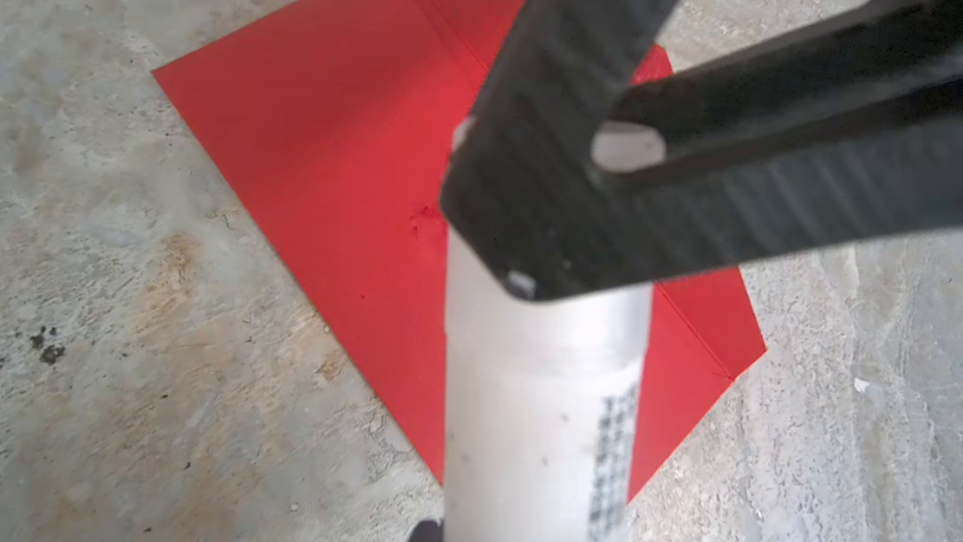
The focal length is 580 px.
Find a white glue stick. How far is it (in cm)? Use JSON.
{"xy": [543, 364], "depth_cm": 6.6}
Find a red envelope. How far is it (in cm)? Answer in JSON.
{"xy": [323, 104], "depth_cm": 22.6}
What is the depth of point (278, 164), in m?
0.21
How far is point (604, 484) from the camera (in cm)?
7.1
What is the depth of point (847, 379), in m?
0.24
